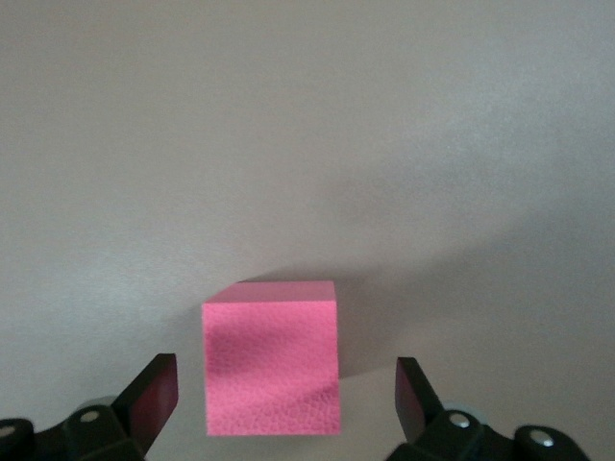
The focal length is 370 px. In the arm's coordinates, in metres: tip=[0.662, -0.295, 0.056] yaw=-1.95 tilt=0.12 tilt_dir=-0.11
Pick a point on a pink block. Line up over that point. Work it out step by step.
Pink block: at (272, 356)
Going straight down, the gripper lands at: (287, 375)
Offset right in the picture ≈ -0.006 m
Offset up in the picture ≈ 0.008 m
Picture right, in the arm's axes = (cos(yaw), sin(yaw)) = (cos(-1.95), sin(-1.95)) = (-0.370, -0.929)
Picture up, in the arm's axes = (-sin(yaw), cos(yaw)) = (0.929, -0.370)
Move = offset right × picture right + offset up × picture up = -0.006 × (-0.370, -0.929) + 0.008 × (0.929, -0.370) = (0.010, 0.003) m
Goal = tip + move = (0.662, -0.295) + (0.010, 0.003) = (0.672, -0.292) m
Length of the move = √(0.010² + 0.003²) = 0.010 m
Lined up already (within 0.02 m)? 0.010 < 0.02, so yes
